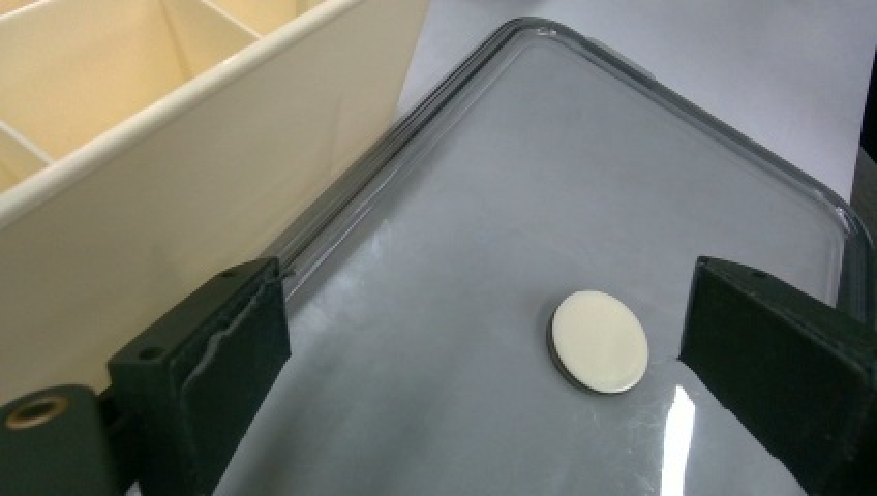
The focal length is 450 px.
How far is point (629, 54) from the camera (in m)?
0.24
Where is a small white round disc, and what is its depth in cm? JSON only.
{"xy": [598, 342], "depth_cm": 15.0}
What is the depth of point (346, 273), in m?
0.14
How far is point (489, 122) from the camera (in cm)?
19.1
